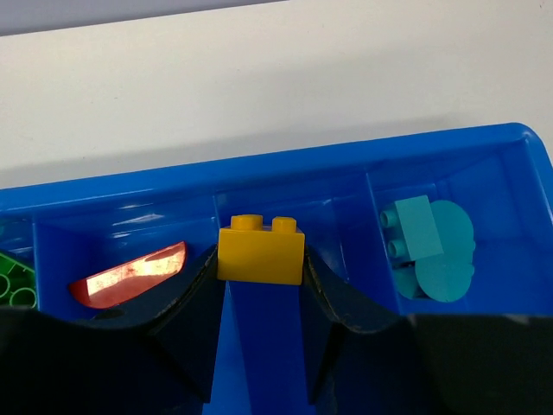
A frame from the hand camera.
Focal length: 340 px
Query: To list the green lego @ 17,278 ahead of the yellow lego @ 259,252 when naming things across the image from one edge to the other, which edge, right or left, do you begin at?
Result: left
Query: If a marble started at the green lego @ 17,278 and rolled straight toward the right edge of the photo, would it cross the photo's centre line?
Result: yes
